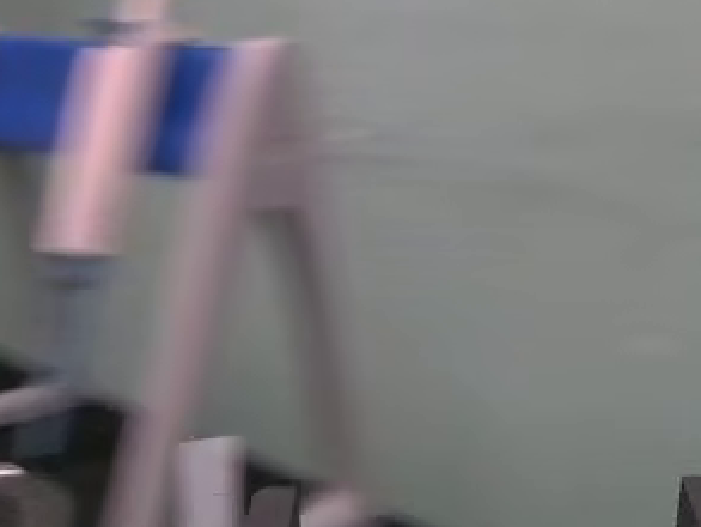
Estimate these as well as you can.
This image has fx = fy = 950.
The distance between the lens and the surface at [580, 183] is 29.4 inches.
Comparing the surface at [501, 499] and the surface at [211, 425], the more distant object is the surface at [211, 425].
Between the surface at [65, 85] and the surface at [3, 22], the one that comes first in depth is the surface at [65, 85].
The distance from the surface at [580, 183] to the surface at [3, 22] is 34.4 inches.
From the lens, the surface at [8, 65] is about 23.0 inches away.
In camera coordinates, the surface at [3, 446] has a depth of 25.8 inches.
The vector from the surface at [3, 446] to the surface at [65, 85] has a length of 10.1 inches.
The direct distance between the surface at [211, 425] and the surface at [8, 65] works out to 23.4 inches.
